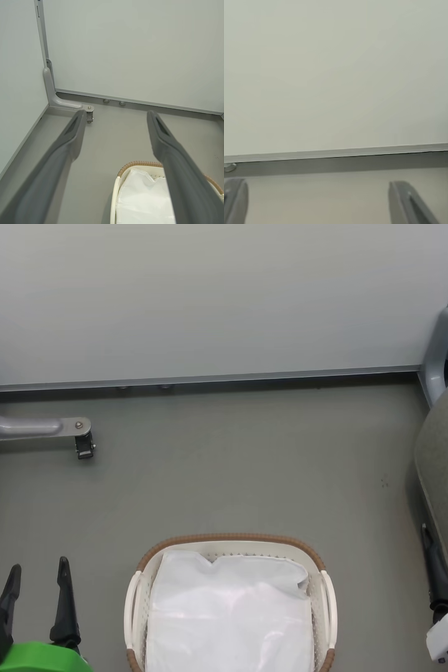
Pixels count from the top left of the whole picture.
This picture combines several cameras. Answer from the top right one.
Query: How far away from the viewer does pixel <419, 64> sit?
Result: Approx. 27.6in
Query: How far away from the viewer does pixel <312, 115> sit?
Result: Approx. 29.7in
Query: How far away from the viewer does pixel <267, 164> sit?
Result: Approx. 35.1in
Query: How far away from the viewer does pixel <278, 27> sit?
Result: Approx. 26.4in
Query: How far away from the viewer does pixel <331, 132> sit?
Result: Approx. 30.6in
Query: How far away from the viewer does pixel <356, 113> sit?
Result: Approx. 29.7in
